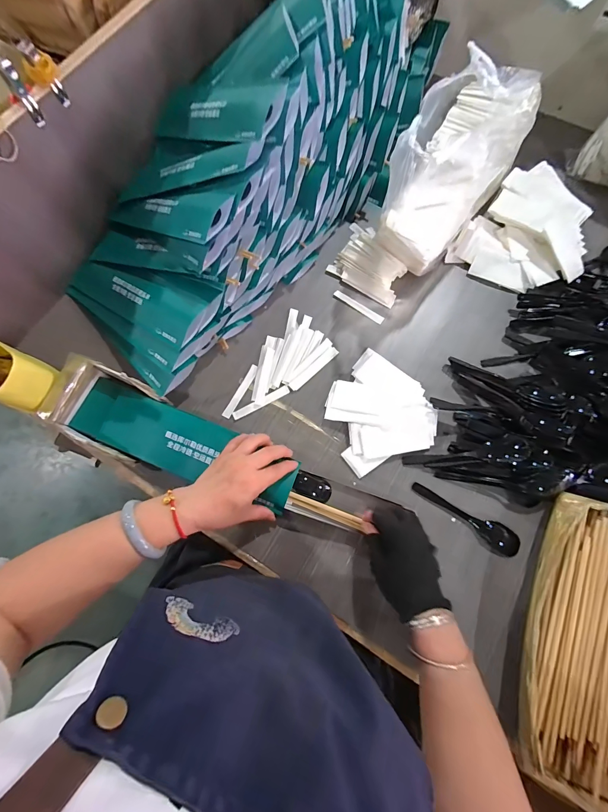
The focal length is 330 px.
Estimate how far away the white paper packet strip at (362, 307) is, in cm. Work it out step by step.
Opposite edges: (334, 292), (382, 322)
Physical size parallel to the image plane ~ 9.3 cm
Size in pixels = sqrt((382 - 334)**2 + (322 - 292)**2) = 57 px
Distance = focal length * physical size / size in pixels = 330 * 9.3 / 57 = 53.8 cm
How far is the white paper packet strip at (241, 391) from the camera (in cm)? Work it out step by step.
Opposite edges: (256, 365), (224, 417)
Physical size parallel to the image plane ~ 9.3 cm
Size in pixels = sqrt((256 - 224)**2 + (417 - 365)**2) = 61 px
Distance = focal length * physical size / size in pixels = 330 * 9.3 / 61 = 50.3 cm
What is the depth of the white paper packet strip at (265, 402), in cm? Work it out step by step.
Opposite edges: (232, 418), (288, 388)
Physical size parallel to the image plane ~ 9.5 cm
Size in pixels = sqrt((288 - 232)**2 + (418 - 388)**2) = 64 px
Distance = focal length * physical size / size in pixels = 330 * 9.5 / 64 = 49.0 cm
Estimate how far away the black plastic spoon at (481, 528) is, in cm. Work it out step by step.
Opposite edges: (415, 482), (514, 556)
Physical size parallel to the image plane ~ 16.9 cm
Size in pixels = sqrt((514 - 415)**2 + (556 - 482)**2) = 124 px
Distance = focal length * physical size / size in pixels = 330 * 16.9 / 124 = 45.0 cm
